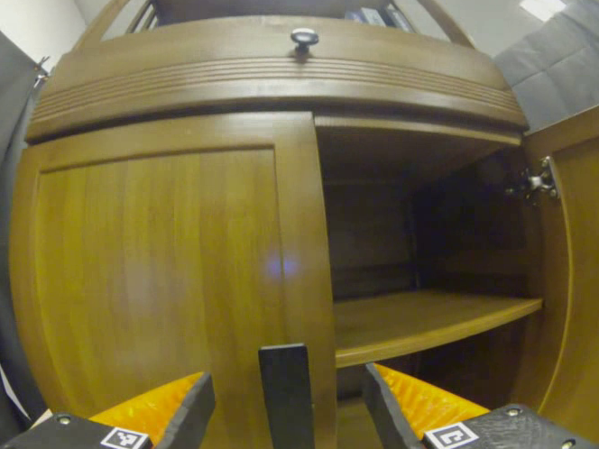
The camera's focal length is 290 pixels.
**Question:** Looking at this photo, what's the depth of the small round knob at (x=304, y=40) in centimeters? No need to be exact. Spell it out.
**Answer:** twenty-three centimetres

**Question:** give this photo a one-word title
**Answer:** cabinet

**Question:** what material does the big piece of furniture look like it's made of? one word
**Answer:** wood

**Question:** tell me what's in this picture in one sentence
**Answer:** a gripper with orange-padded fingers is in front of a brown wooden cabinet with its right door open, showing a shelf inside, and a drawer with a round knob above.

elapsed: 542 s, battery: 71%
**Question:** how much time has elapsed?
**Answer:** 542 seconds

